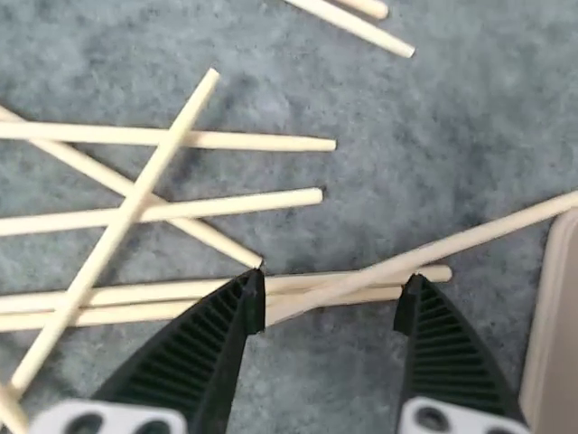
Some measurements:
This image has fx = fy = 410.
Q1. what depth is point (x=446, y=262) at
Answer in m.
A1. 0.152 meters, roughly.

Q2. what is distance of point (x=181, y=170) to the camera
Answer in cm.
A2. 14.7 centimeters, roughly.

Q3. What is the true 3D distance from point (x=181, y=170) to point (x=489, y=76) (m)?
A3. roughly 0.122 meters

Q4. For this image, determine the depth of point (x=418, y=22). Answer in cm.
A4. 15.8 centimeters or so.

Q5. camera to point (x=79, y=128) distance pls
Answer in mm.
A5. I'd estimate 142 millimeters.

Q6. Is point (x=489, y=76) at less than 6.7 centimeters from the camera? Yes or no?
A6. no

